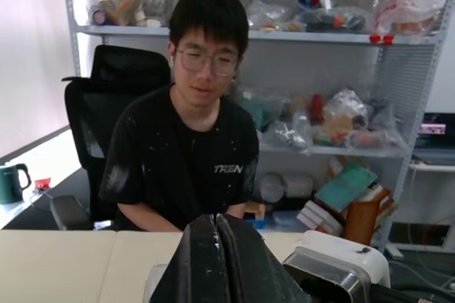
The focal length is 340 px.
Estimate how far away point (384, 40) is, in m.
1.307
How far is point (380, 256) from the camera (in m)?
0.158
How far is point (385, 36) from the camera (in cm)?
130.4
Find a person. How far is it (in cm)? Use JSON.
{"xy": [199, 156], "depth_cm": 87.7}
